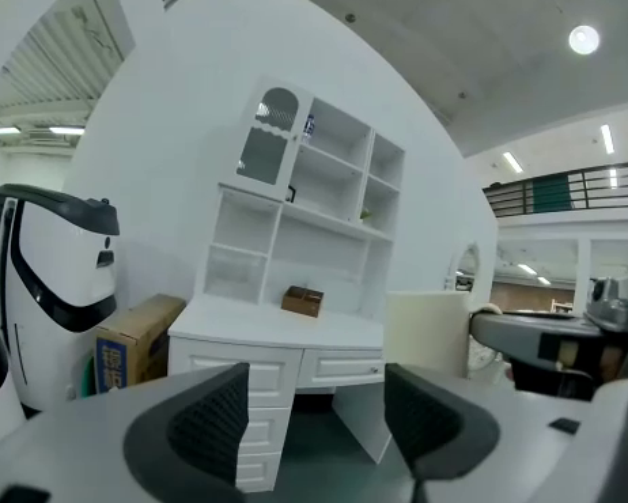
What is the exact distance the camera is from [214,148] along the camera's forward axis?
3.615ft

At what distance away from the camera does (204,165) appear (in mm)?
1086

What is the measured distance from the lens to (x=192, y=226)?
106.9 centimetres

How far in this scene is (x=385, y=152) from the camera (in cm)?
129.3

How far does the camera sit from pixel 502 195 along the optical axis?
3.54 metres

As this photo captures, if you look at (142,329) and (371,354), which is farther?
(371,354)

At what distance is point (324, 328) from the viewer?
0.81 m

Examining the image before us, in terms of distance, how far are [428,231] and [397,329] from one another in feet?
5.59

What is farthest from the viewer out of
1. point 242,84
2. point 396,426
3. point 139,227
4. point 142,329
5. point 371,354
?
point 242,84

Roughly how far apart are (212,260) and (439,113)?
6.17 m

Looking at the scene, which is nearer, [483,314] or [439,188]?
[483,314]

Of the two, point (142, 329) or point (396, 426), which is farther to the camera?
point (142, 329)

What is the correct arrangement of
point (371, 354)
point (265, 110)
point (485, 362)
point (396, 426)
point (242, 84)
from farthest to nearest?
point (242, 84) > point (265, 110) > point (371, 354) > point (485, 362) > point (396, 426)

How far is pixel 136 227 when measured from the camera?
0.96 meters

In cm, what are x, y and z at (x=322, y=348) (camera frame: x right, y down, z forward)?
(2.8, 31.1, 61.3)

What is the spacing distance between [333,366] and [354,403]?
2.521 feet

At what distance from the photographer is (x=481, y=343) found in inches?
5.12

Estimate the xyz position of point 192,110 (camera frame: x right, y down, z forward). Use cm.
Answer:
(-75.0, -88.6, 104.8)

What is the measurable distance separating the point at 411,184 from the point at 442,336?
1649 millimetres

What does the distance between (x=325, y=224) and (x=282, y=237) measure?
0.26m

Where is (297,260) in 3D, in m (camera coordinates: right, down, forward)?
(-0.102, 0.052, 1.227)

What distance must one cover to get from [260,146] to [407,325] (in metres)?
0.96

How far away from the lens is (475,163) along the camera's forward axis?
165.66 inches
